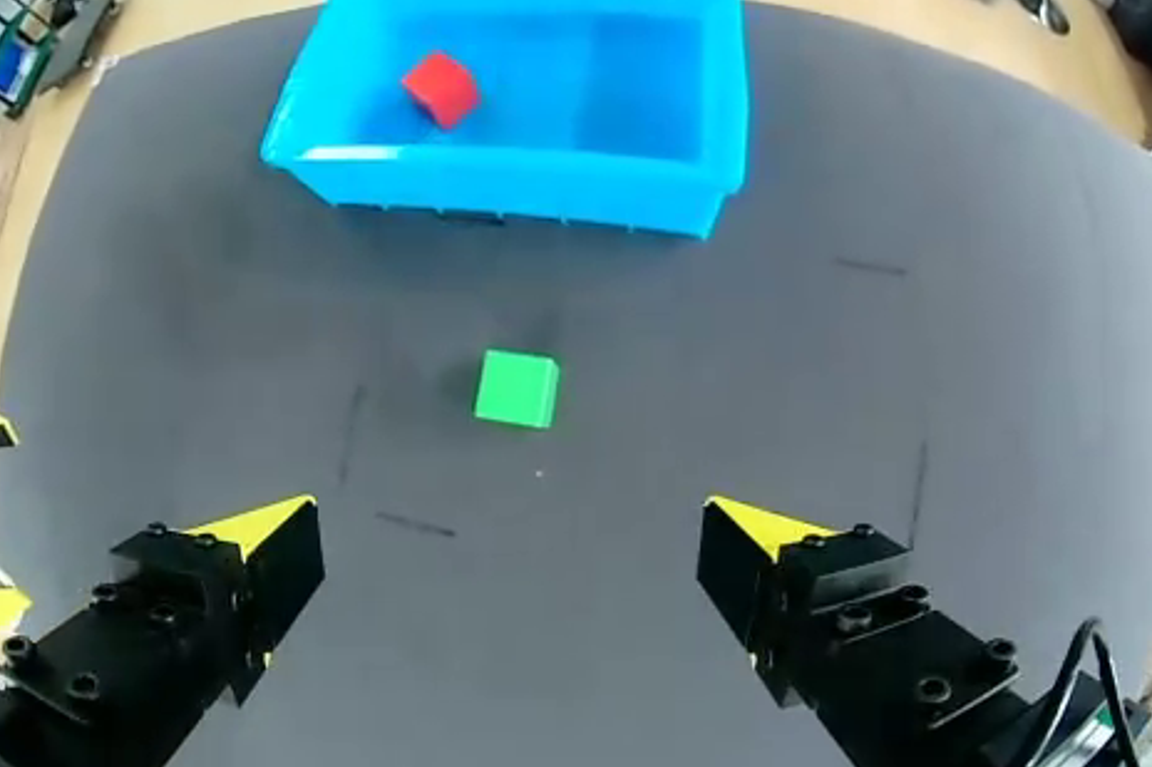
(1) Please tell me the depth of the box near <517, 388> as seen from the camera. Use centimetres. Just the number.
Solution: 23
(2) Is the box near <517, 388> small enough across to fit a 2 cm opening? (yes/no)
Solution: No
